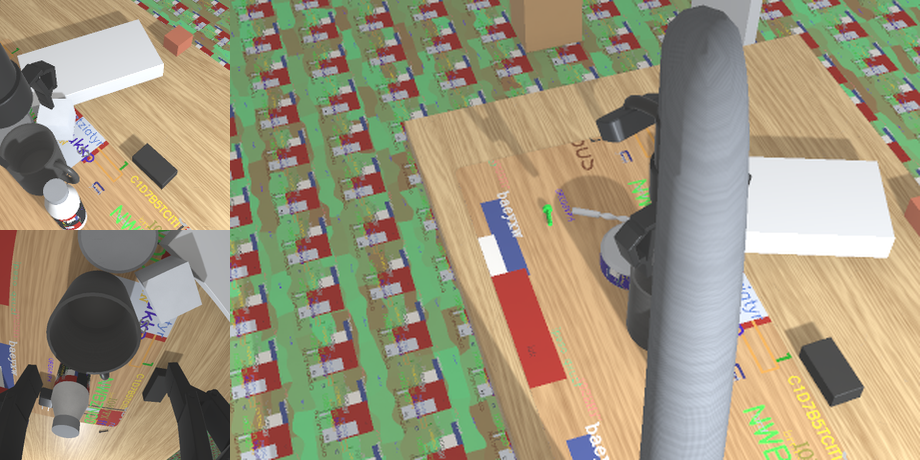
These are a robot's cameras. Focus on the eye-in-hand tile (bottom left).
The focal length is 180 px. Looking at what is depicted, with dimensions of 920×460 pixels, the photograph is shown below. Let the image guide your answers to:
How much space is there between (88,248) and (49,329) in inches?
3.62

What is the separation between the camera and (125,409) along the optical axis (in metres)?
0.37

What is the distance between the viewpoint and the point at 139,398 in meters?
0.35

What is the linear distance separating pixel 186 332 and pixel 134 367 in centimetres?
10.5

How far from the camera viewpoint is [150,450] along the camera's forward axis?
1.706 feet

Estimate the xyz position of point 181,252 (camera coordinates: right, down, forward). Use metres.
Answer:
(0.071, -0.100, 0.168)

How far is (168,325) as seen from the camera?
0.858 ft

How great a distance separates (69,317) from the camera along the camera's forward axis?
0.743 feet

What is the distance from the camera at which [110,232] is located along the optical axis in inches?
6.20

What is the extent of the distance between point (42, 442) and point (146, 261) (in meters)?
0.55

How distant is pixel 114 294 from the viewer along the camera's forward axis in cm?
14.3

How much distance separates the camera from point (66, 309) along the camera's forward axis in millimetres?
222

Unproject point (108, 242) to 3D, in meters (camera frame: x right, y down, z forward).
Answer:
(-0.007, -0.104, 0.163)

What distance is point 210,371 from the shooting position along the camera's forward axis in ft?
1.07

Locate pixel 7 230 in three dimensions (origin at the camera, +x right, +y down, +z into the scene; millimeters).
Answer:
(-136, -147, 169)
